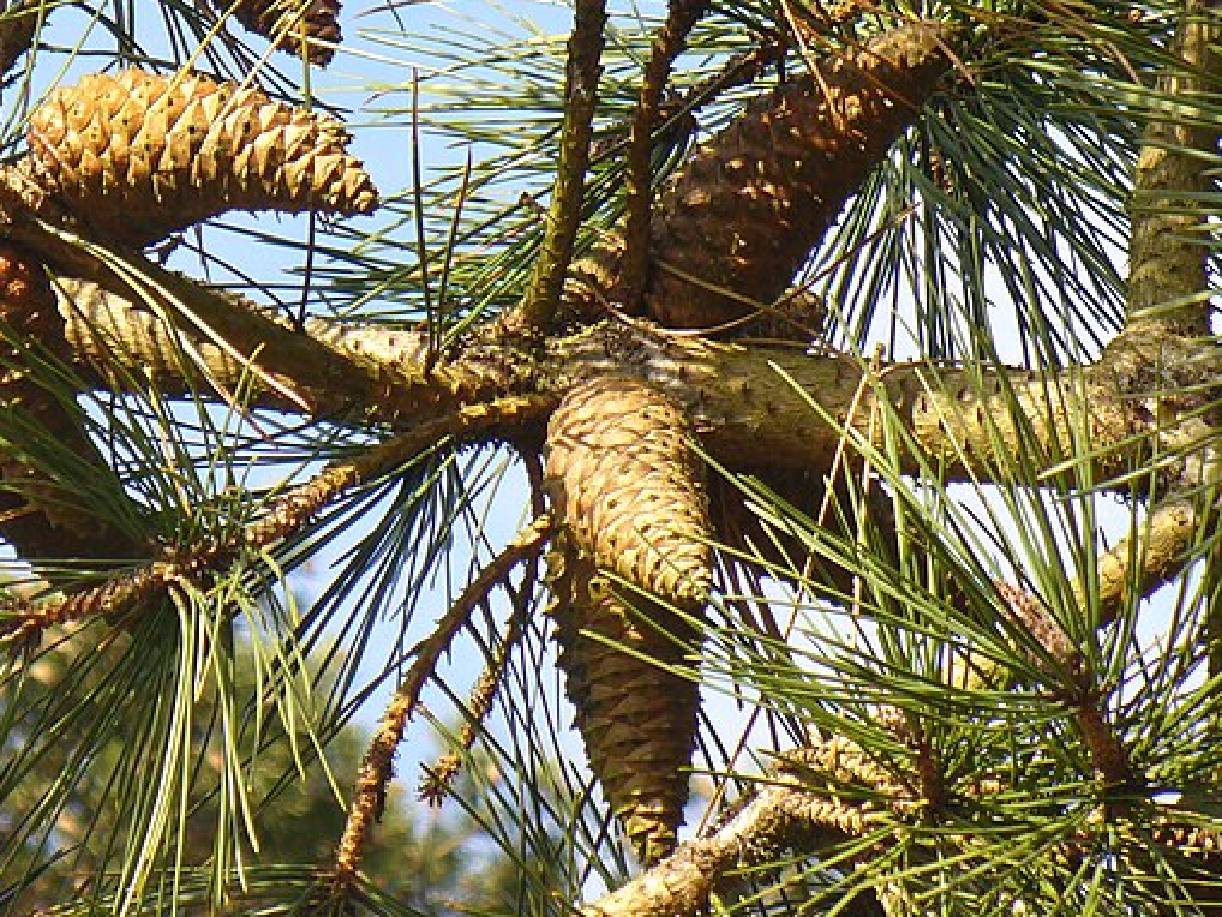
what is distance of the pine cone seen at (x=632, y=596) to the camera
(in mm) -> 842 millimeters
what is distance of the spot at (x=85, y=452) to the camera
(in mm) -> 859 millimeters
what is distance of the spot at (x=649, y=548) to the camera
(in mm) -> 791 millimeters
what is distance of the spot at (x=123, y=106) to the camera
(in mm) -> 824 millimeters
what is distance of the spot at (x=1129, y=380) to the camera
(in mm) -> 834 millimeters
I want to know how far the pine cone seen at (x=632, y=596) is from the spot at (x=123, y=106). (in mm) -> 181 millimeters
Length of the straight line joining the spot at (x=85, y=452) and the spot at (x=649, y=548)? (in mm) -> 160 millimeters
